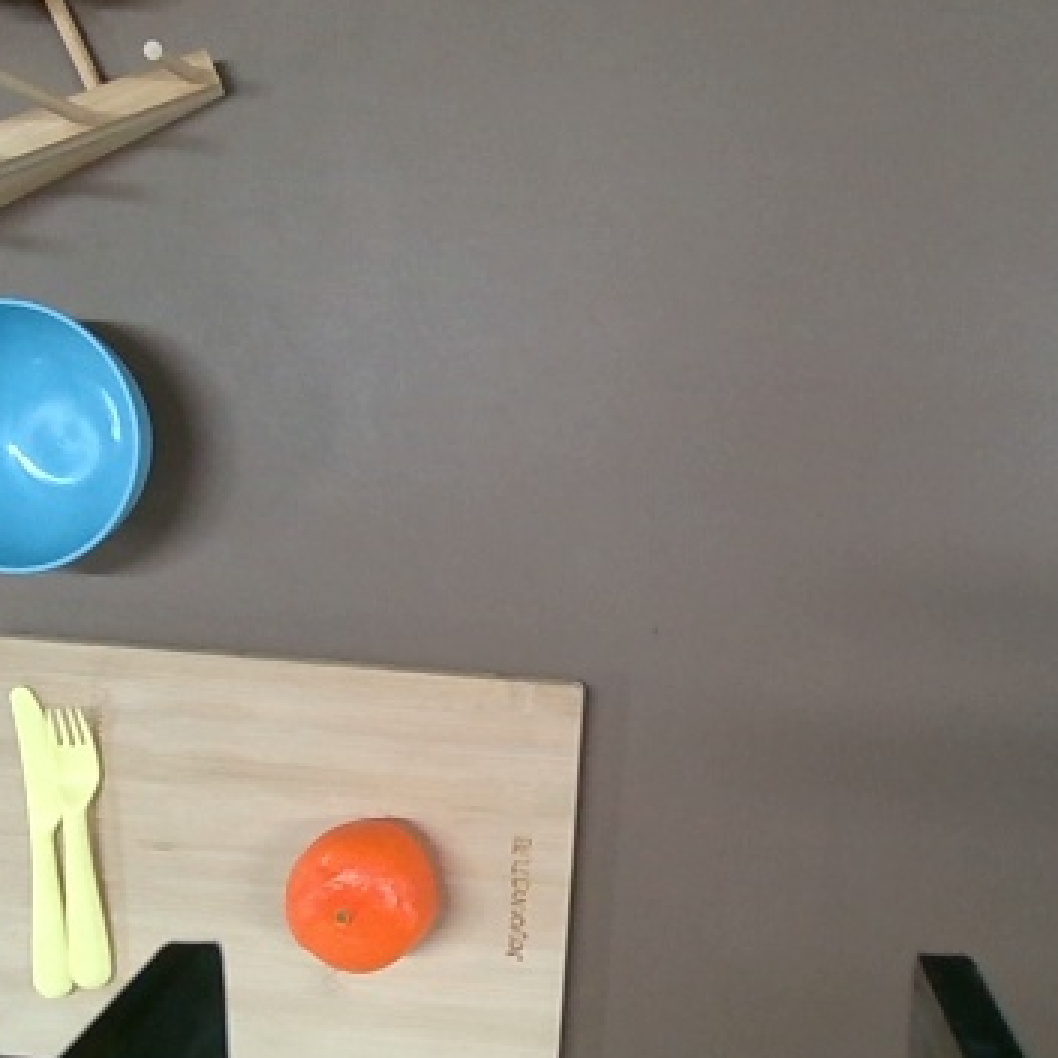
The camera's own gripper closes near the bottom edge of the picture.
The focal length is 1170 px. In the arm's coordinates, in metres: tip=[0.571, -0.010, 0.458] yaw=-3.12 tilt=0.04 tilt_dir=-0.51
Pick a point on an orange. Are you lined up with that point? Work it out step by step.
Orange: pixel (365, 888)
Where the gripper would land: (656, 636)
Error right in the picture ≈ -0.146 m
Error up in the picture ≈ -0.116 m
Picture right, in the arm's axes = (cos(yaw), sin(yaw)) = (cos(-3.12), sin(-3.12)) = (-1.000, -0.022)
Picture up, in the arm's axes = (-sin(yaw), cos(yaw)) = (0.022, -1.000)
Move = error right × picture right + error up × picture up = -0.146 × (-1.000, -0.022) + (-0.116) × (0.022, -1.000) = (0.143, 0.119) m
New position = tip + move = (0.571, -0.010) + (0.143, 0.119) = (0.714, 0.109) m
Length of the move = √(0.143² + 0.119²) = 0.186 m
Lined up (within 0.02 m)? 0.186 ≥ 0.02, so no
